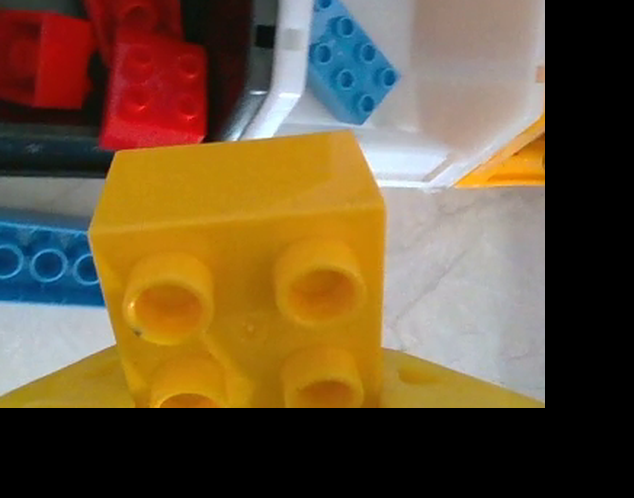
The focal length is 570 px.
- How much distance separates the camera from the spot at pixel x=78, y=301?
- Around 22.6 centimetres.
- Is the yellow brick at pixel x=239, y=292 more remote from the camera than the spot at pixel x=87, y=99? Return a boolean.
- False
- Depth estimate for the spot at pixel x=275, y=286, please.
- Around 6.4 centimetres.
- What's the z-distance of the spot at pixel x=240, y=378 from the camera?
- Around 7.3 centimetres.
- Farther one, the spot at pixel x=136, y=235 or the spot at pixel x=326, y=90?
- The spot at pixel x=326, y=90.
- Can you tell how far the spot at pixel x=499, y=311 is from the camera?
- Around 36.2 centimetres.
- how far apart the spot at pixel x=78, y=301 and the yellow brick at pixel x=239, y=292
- Around 17.7 centimetres.
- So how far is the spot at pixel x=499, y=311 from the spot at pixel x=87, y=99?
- Around 28.0 centimetres.
